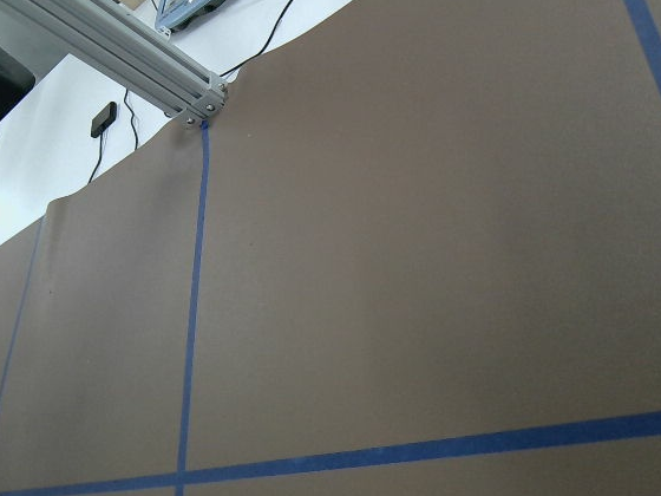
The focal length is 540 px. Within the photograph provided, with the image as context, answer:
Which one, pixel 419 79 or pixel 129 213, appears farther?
pixel 129 213

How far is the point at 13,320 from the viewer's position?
759 mm

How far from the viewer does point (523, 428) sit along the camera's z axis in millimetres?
288

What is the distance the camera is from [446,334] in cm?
33.3

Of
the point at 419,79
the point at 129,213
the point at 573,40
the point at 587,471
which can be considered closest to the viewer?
the point at 587,471

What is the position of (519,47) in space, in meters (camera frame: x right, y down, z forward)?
(0.128, -0.135, 0.369)

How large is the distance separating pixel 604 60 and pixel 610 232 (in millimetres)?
110

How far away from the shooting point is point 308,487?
0.358 m

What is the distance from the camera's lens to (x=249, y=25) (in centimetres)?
83.5

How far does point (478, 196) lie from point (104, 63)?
15.15 inches

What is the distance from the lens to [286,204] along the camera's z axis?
0.468 m

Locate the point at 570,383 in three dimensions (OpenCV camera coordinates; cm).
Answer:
(12.2, 6.9, 28.1)

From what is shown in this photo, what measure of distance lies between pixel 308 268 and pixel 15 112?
1.455 m

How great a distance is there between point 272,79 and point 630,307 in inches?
15.60

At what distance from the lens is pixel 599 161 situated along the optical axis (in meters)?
0.310

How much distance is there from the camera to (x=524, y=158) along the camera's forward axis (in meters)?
0.340

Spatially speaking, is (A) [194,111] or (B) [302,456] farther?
(A) [194,111]

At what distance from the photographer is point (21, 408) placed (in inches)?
25.63

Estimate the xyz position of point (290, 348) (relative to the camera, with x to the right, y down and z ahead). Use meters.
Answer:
(-0.030, 0.076, 0.409)

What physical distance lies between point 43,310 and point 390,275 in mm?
539

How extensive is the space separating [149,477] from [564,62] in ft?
1.474

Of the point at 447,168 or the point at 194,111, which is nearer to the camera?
the point at 447,168

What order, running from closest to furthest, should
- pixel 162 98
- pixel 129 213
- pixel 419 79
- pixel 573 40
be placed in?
1. pixel 573 40
2. pixel 419 79
3. pixel 162 98
4. pixel 129 213
